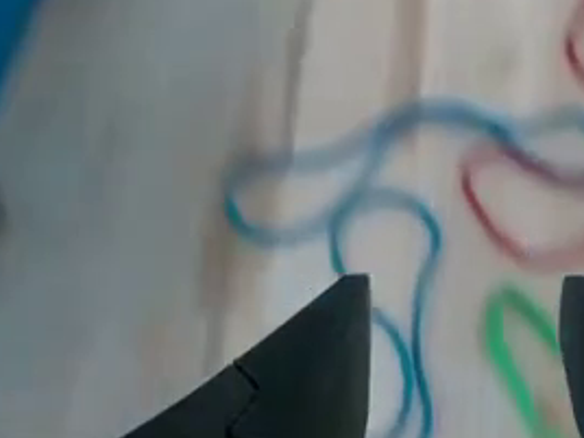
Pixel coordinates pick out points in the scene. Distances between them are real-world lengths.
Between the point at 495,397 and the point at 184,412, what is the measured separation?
0.575 feet

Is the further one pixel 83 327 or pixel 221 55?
pixel 221 55

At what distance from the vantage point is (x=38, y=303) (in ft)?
0.717

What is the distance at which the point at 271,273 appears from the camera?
227 millimetres

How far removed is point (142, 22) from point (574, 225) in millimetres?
166

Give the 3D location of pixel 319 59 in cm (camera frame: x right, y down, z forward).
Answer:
(1.0, -5.7, 25.0)

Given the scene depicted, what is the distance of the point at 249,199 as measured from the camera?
23.3cm

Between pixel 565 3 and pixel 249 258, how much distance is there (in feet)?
0.537

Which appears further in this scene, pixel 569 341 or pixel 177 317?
pixel 177 317

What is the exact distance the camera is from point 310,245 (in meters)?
0.230

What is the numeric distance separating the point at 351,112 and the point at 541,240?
0.080 m

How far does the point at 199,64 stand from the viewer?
245mm

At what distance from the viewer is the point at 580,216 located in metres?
0.242

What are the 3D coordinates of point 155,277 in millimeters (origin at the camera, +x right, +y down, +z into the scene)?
(-40, 17, 223)

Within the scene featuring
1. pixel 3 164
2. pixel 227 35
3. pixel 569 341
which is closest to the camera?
pixel 569 341

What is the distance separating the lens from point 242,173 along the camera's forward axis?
23.5 centimetres

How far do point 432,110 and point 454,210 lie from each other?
0.038 meters

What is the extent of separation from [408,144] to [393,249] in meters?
0.039

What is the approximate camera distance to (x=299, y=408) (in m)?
0.067

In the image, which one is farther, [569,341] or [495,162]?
[495,162]

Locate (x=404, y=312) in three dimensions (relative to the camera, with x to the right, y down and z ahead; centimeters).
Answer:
(3.7, 3.0, 22.6)

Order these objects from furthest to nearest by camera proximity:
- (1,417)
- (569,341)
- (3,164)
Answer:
(3,164), (1,417), (569,341)

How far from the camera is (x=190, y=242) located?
0.227m
